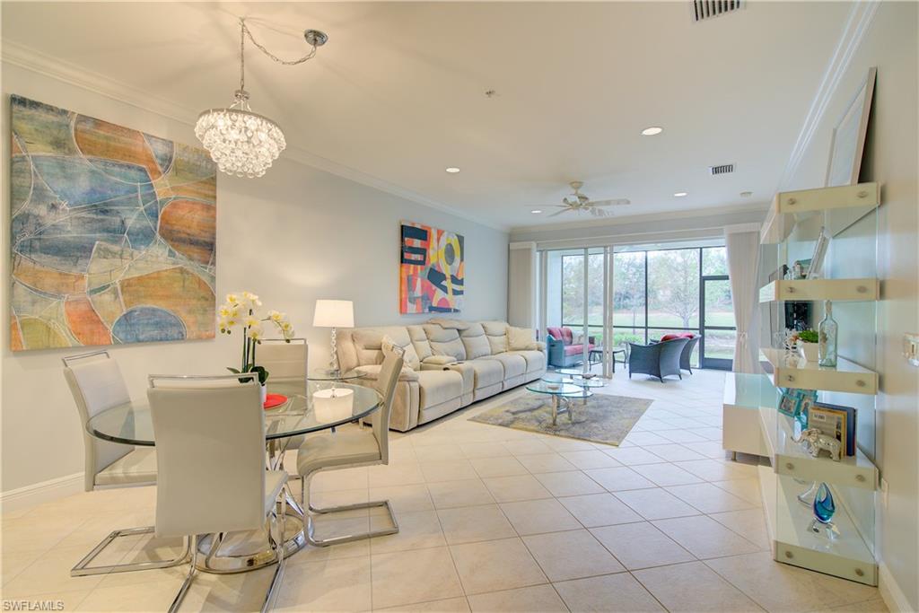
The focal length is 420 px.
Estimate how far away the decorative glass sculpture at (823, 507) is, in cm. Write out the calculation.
Endpoints: (826, 484), (830, 538)
Actual size: about 27.5 cm
Apparent size = sqrt((830 - 826)^2 + (538 - 484)^2) = 54 px
Distance = focal length * actual size / apparent size = 420 * 27.5 / 54 = 213.9 cm
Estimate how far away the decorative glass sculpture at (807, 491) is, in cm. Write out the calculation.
Endpoints: (806, 480), (806, 505)
Actual size: about 14.3 cm
Apparent size = 505 - 480 = 25 px
Distance = focal length * actual size / apparent size = 420 * 14.3 / 25 = 240.2 cm
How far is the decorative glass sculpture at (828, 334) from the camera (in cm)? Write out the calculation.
Endpoints: (827, 301), (827, 367)
Actual size: about 32.3 cm
Apparent size = 367 - 301 = 66 px
Distance = focal length * actual size / apparent size = 420 * 32.3 / 66 = 205.5 cm
